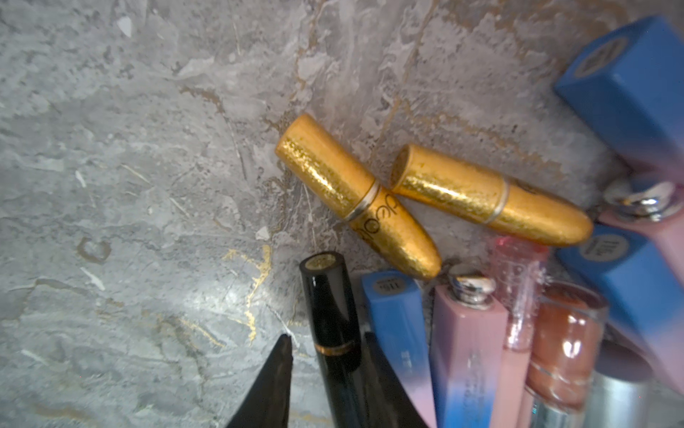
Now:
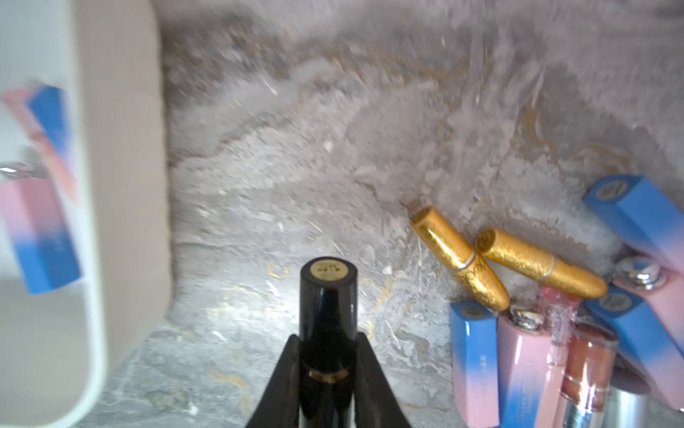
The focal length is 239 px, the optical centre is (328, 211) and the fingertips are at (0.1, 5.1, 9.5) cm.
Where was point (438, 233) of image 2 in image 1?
[309, 155]
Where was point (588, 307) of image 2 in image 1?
[563, 261]
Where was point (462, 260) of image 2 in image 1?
[355, 199]
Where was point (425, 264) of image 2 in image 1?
[319, 219]
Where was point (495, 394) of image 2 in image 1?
[429, 401]
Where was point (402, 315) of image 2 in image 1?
[294, 299]
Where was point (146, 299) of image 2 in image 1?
out of view
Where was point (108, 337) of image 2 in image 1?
out of view
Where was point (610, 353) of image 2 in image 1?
[595, 326]
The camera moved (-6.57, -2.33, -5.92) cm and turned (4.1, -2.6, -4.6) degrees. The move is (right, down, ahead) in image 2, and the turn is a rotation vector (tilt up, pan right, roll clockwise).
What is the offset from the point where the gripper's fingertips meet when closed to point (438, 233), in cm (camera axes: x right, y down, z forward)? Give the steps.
Match in image 1: (309, 155)
Lens distortion: small
Corrected for the turn = (309, 155) rotated by (-4.1, 2.6, 4.6) degrees = (324, 172)
Disparity in x = 324 − 438 = -114 px
Pixels from centre = 324 − 328 = -4 px
Depth = (focal length × move right − pixels from centre × move ahead) / disparity = (239 × (-6.57) − (-4) × (-5.92)) / (-114) = (-1570.23 − 23.68) / (-114) = -1593.91 / (-114) = 14.0 cm
Right of the camera = (x − centre x) × depth / focal length = (438 − 328) × 14.0 / 239 = 6.4 cm
Down from the camera = (y − centre y) × depth / focal length = (233 − 211) × 14.0 / 239 = 1.3 cm
From the fingertips = (right, down, depth) − fingertips = (6.4, 1.3, 14.0) − (0.1, 5.1, 9.5) = (6.3, -3.8, 4.5) cm
Between the fingers? no
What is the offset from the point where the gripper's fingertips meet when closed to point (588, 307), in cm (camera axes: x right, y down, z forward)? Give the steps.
Match in image 1: (563, 261)
Lens distortion: small
Corrected for the turn = (563, 261) rotated by (-4.1, 2.6, 4.6) degrees = (585, 303)
Disparity in y = 303 − 307 = -4 px, too small to triangulate
Estimated depth ≈ 15.5 cm
Right of the camera ≈ 16.9 cm
Down from the camera ≈ 5.9 cm
From the fingertips = (right, down, depth) − fingertips = (16.9, 5.9, 15.5) − (0.1, 5.1, 9.5) = (16.8, 0.8, 6.0) cm
Between the fingers? no
